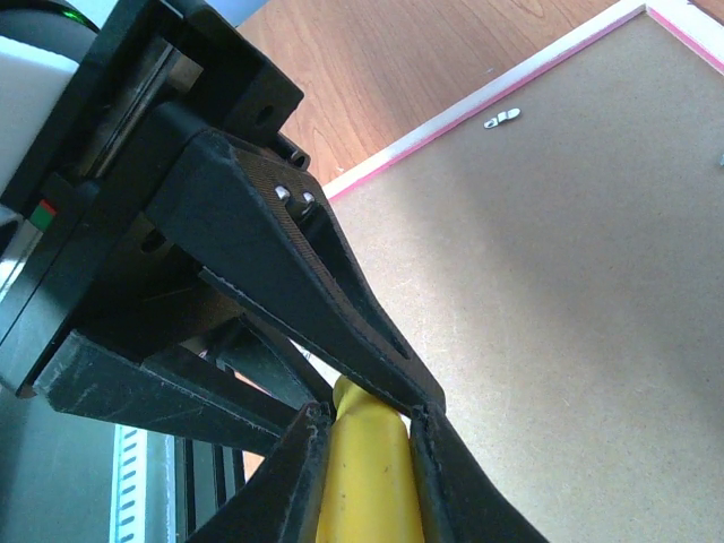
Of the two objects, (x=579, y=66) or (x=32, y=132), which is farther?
(x=579, y=66)

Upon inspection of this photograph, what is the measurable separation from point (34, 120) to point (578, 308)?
9.34 inches

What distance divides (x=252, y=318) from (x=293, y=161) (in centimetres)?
5.0

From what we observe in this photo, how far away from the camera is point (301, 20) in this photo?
0.510m

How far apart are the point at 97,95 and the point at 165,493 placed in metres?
0.331

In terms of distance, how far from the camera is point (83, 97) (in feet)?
0.276

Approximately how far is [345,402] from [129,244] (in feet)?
0.194

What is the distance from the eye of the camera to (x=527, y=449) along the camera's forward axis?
22.0cm

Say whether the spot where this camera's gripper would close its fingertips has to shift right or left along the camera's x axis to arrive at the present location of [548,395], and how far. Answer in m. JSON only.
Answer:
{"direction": "right", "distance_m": 0.094}

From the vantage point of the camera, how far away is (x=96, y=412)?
0.314ft

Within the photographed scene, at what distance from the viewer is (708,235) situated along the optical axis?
215 millimetres

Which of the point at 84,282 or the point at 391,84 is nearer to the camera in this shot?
the point at 84,282

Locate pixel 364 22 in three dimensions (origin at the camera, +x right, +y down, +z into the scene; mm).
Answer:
(3, -250, 444)

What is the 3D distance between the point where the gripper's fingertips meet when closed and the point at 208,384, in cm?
3.7

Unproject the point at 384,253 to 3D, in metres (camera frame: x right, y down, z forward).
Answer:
(0.016, -0.011, 0.314)

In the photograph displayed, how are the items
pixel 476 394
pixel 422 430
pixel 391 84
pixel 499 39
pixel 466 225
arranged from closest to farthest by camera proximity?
1. pixel 422 430
2. pixel 476 394
3. pixel 466 225
4. pixel 499 39
5. pixel 391 84

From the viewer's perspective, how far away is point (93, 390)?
0.306 feet

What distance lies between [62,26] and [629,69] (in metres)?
0.302

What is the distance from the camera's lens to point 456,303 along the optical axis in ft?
0.885

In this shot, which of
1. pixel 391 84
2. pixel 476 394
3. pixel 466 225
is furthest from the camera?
pixel 391 84

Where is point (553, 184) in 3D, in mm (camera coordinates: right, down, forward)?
(117, -51, 268)

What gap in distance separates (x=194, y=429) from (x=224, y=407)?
0.010m

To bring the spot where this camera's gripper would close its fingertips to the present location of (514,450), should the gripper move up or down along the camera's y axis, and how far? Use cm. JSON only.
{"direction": "down", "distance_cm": 5.9}

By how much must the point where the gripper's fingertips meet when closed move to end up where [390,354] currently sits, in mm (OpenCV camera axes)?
(5, -13, 6)

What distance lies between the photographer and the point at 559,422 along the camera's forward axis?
0.217m

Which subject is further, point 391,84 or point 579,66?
point 391,84

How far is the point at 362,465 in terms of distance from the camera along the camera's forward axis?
8.0cm
